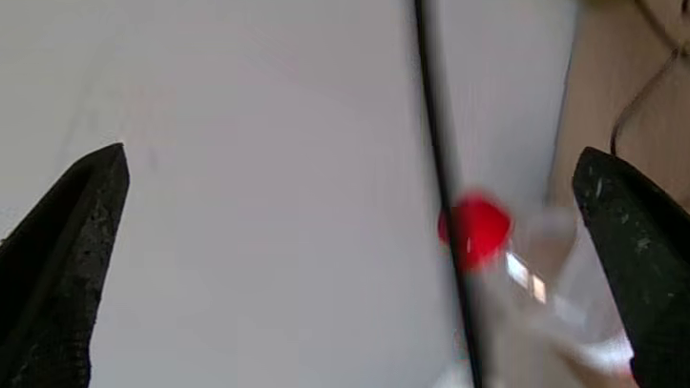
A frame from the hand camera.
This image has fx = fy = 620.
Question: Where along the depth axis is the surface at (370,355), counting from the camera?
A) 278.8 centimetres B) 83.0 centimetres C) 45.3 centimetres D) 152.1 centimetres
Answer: C

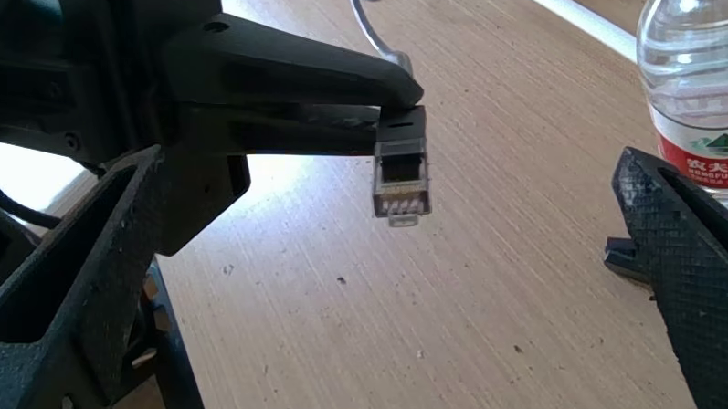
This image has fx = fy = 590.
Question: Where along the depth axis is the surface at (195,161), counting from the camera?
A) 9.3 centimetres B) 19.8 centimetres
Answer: B

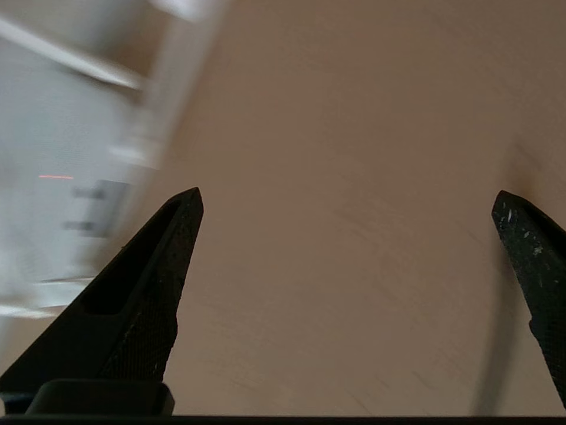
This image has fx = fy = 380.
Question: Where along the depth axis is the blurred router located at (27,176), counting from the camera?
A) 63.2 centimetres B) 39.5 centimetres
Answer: B

